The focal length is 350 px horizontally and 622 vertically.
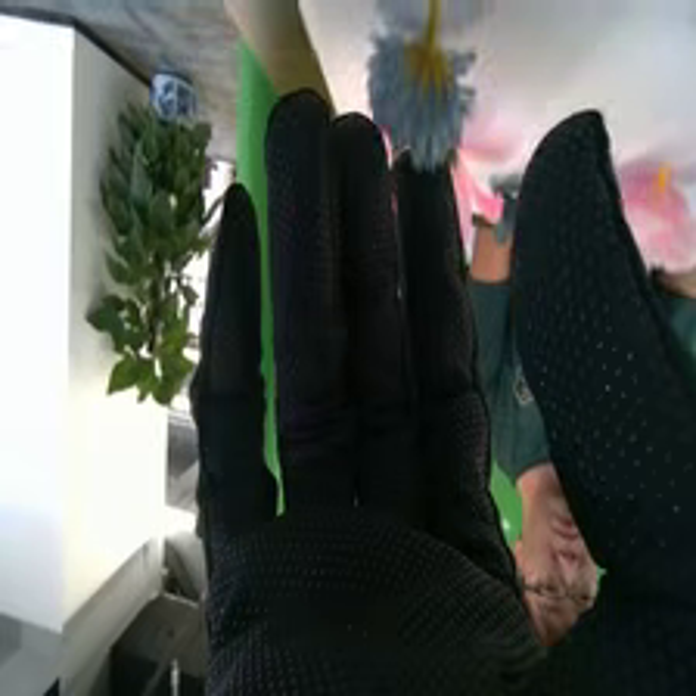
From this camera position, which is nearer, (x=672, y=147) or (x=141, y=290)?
(x=672, y=147)

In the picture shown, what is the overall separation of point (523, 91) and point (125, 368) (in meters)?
2.756

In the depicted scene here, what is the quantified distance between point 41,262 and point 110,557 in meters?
1.275

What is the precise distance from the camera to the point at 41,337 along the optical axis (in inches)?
80.76

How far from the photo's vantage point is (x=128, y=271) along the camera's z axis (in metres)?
2.277

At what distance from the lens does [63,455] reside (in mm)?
2123

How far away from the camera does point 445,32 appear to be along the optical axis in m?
0.120

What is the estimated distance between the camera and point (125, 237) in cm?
224.9

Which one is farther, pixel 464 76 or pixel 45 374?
pixel 45 374

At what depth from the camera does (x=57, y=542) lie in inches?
84.63

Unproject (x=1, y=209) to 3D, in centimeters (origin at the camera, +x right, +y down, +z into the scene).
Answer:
(-197.0, -43.1, 196.7)

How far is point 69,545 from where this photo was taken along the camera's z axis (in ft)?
7.322

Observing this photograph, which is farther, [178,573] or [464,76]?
[178,573]

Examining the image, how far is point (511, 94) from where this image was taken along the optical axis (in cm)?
14.9

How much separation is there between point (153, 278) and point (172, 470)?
1.304 meters

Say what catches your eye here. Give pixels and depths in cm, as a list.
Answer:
- fluffy blue-grey flower (421, 97): 11.1 cm

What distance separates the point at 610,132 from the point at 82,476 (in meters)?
2.874

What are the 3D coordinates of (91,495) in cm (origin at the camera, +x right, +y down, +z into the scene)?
(-175.5, 57.0, 235.0)
